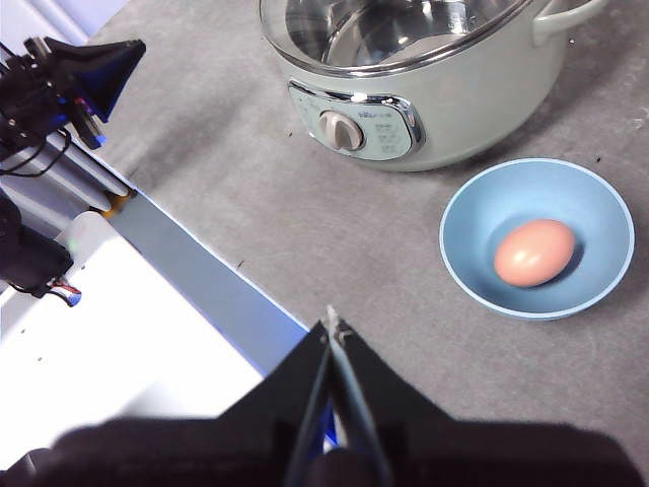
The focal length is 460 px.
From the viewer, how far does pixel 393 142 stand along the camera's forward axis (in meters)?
0.36

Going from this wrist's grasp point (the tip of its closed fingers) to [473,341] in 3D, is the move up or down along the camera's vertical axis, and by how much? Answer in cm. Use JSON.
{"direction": "down", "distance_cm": 4.9}

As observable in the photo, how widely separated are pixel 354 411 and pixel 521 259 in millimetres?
267

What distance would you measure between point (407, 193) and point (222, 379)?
0.24 metres

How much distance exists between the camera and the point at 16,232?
46.0 centimetres

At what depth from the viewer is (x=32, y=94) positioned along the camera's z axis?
392mm

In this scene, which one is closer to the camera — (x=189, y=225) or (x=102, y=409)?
(x=102, y=409)

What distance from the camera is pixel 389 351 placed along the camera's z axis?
362 mm

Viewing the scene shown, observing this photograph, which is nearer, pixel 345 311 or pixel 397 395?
pixel 397 395

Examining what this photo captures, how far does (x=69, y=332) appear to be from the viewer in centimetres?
48.8

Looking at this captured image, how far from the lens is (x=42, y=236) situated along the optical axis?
510 mm

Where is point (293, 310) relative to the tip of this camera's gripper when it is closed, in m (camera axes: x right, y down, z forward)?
(-0.035, 0.036, 0.273)

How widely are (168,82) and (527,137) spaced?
471 millimetres

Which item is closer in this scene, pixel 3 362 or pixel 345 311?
pixel 345 311

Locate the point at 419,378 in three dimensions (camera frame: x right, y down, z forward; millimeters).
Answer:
(65, 103, 345)

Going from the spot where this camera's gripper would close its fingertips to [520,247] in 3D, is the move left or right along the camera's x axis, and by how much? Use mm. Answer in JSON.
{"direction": "right", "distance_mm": 134}

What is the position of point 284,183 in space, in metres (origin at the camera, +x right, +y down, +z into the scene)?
(-0.051, -0.062, 0.478)

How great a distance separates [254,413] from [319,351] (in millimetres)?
30

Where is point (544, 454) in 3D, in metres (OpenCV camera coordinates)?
(0.025, 0.025, 0.054)

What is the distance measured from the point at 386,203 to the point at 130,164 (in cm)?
34.5

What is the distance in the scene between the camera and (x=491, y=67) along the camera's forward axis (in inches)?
12.50

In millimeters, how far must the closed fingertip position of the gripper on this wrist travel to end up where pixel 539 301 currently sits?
240

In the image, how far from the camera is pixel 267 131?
1.712 ft

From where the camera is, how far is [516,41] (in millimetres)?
311

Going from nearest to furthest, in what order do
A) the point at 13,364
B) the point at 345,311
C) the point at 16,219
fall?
1. the point at 345,311
2. the point at 16,219
3. the point at 13,364

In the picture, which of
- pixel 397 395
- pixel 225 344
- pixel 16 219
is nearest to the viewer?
pixel 397 395

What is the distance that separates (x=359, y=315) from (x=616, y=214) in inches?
7.89
